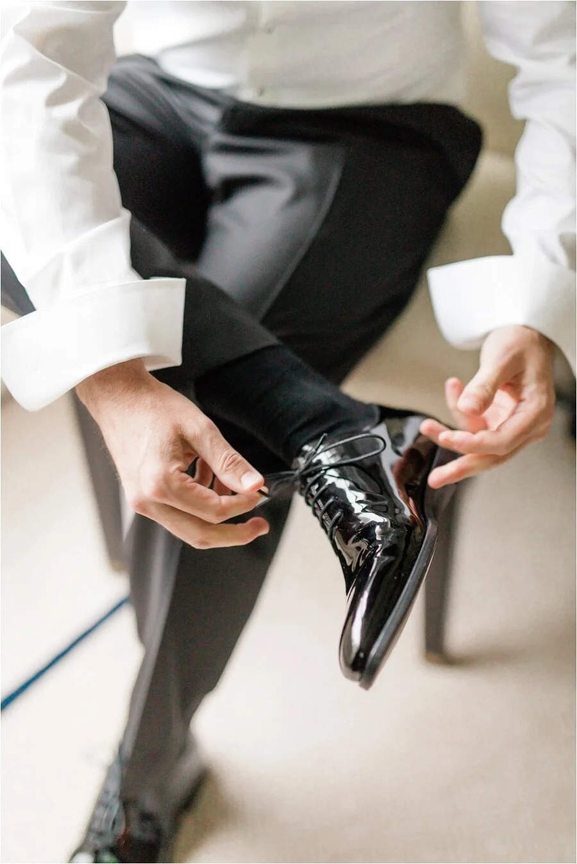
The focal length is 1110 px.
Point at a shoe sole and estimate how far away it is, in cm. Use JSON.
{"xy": [415, 575], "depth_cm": 92.7}
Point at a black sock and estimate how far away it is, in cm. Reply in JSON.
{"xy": [280, 400], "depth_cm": 101.0}
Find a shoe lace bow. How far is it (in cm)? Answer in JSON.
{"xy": [320, 469], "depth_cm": 99.8}
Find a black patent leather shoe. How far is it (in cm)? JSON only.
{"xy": [376, 527], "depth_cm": 95.7}
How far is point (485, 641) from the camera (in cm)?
136.4
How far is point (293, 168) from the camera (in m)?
1.13
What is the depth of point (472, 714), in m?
1.28
